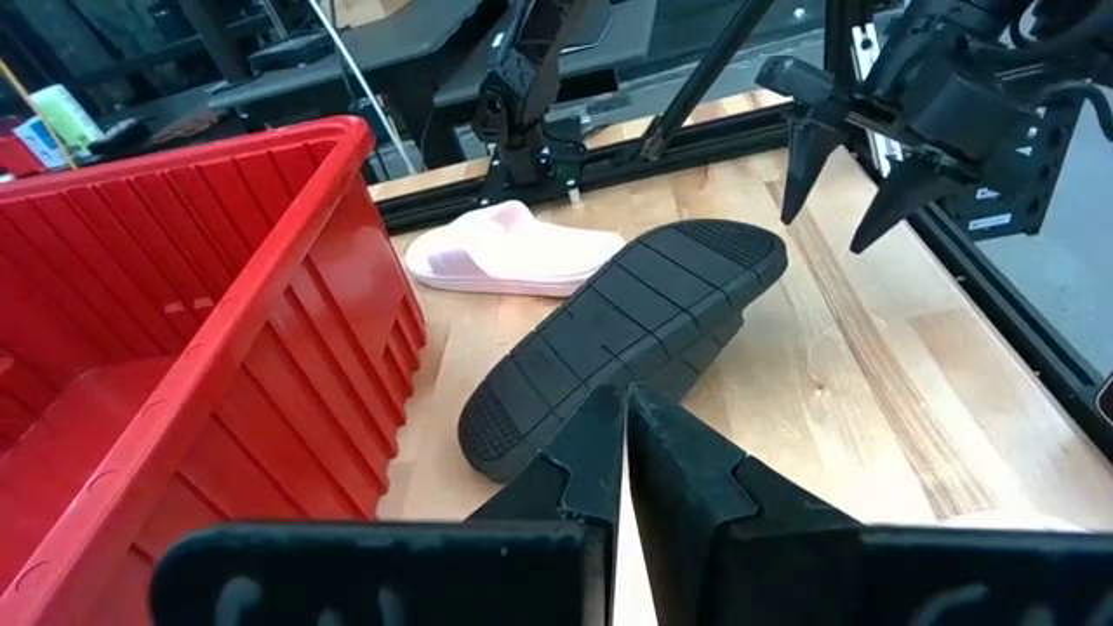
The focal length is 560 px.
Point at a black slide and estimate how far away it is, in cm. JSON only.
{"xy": [644, 329], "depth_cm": 37.4}
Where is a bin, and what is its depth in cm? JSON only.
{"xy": [214, 327], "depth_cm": 25.1}
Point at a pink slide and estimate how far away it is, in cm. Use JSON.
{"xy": [499, 253], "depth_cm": 56.7}
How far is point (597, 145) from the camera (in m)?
0.748
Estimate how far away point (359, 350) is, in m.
0.396
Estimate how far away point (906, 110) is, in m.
0.343
